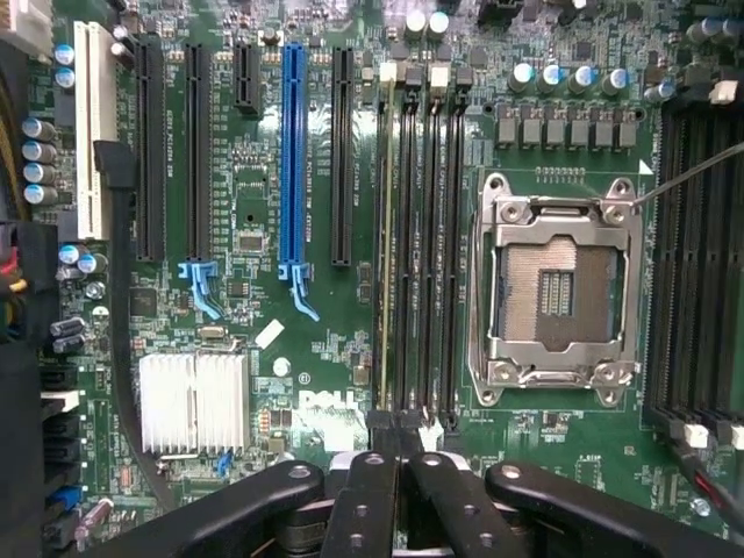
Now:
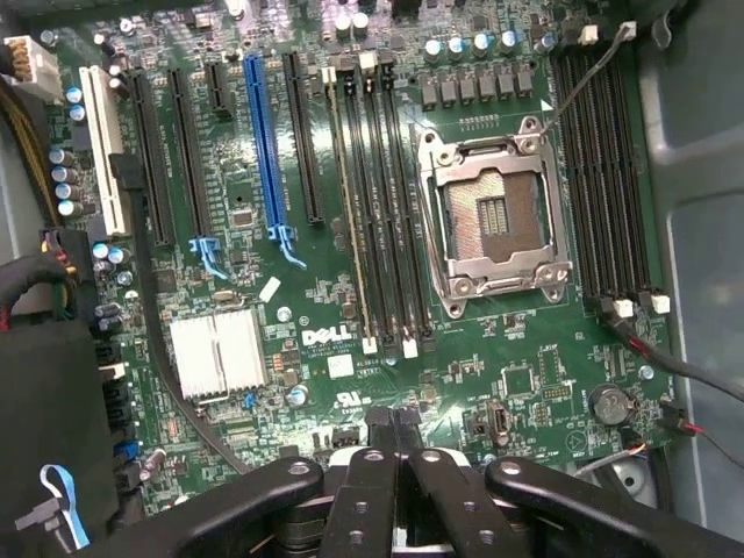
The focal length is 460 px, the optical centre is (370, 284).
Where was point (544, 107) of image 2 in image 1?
[643, 170]
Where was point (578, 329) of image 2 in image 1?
[629, 442]
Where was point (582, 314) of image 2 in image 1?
[638, 426]
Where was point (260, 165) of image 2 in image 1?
[283, 182]
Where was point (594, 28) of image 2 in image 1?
[733, 85]
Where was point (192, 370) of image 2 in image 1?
[158, 417]
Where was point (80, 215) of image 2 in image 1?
[52, 204]
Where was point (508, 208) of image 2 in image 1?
[576, 286]
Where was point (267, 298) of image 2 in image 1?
[265, 344]
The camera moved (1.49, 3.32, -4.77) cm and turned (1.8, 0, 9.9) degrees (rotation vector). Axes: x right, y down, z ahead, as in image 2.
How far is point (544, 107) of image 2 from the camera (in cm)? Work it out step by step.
In image 1: (643, 170)
Lens distortion: small
Corrected for the turn = (643, 170) rotated by (-1.8, 0, -9.9) degrees = (618, 140)
Parallax in x = 618 − 544 = 74 px
Pixels from centre = 618 − 370 = 248 px
Depth = (focal length × move right − pixels from centre × move ahead) / parallax = (460 × 1.49 − 248 × (-4.77)) / 74 = (685.4 − (-1182.96)) / 74 = 1868.36 / 74 = 25.2 cm
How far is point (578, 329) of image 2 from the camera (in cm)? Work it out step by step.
In image 1: (629, 442)
Lens distortion: small
Corrected for the turn = (629, 442) rotated by (-1.8, 0, -9.9) degrees = (656, 411)
Parallax in y = 411 − 329 = 82 px
Pixels from centre = 411 − 284 = 127 px
Depth = (focal length × move down − pixels from centre × move ahead) / parallax = (460 × 3.32 − 127 × (-4.77)) / 82 = (1527.2 − (-605.79)) / 82 = 2132.99 / 82 = 26.0 cm
